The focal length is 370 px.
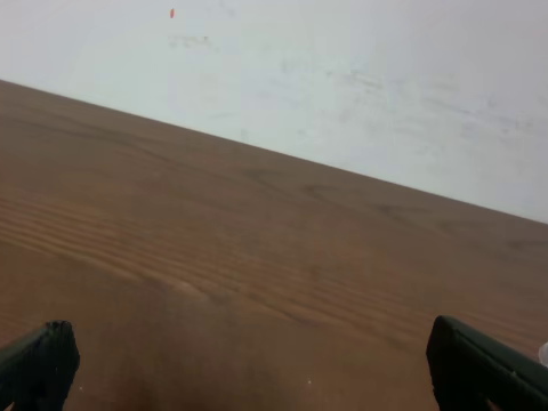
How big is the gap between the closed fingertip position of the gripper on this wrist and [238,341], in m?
0.206

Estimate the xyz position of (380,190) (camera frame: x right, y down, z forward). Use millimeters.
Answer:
(165, -24, 592)

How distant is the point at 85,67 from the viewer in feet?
1.830

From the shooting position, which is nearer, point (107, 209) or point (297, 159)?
point (107, 209)

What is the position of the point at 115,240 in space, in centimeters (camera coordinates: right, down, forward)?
(-15.1, 3.3, 34.3)

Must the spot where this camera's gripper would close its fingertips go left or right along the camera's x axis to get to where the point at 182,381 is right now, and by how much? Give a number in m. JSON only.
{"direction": "left", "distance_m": 0.054}

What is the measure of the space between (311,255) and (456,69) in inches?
13.42

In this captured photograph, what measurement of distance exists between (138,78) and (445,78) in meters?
0.449

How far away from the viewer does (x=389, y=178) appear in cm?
61.8

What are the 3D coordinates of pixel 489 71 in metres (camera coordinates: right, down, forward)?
(0.292, -0.183, 0.527)

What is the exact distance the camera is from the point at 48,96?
57.7cm

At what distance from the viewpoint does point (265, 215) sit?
448mm

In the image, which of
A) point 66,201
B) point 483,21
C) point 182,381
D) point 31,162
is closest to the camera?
point 182,381

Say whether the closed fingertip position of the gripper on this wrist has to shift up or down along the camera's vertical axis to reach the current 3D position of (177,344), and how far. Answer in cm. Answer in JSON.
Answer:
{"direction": "down", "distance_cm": 6.9}

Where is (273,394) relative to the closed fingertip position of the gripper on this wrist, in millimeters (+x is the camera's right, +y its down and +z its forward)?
(8, 98, 164)

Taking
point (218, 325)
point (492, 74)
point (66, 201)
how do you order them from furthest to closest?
1. point (492, 74)
2. point (66, 201)
3. point (218, 325)

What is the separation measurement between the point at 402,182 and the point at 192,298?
431 mm

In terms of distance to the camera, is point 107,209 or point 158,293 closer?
point 158,293

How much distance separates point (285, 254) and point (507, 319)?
0.240m

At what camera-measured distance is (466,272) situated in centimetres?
46.0

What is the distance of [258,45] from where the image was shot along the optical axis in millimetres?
526

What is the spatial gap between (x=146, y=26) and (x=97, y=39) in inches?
3.22

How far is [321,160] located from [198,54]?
25.0 centimetres

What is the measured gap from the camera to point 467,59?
0.521 meters

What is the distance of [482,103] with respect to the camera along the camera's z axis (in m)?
0.548

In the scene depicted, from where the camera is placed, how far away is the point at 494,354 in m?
0.075
